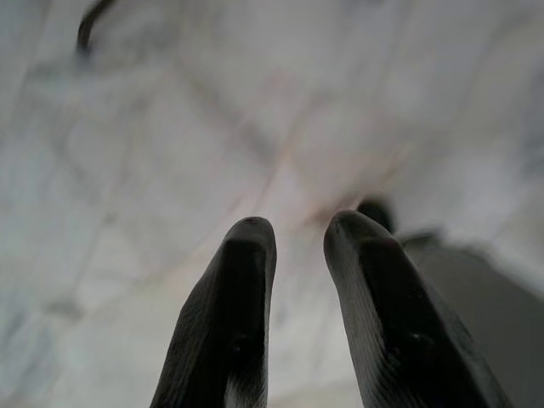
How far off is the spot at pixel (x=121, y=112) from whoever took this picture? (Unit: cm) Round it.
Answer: 81 cm
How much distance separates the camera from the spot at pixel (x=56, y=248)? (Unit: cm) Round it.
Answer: 84 cm
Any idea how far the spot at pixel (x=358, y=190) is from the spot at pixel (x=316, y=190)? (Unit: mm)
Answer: 77 mm
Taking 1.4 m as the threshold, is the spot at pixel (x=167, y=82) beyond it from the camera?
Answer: No
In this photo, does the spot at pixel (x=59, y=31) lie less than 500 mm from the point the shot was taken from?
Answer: No
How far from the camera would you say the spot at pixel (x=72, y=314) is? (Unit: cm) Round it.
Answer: 84 cm
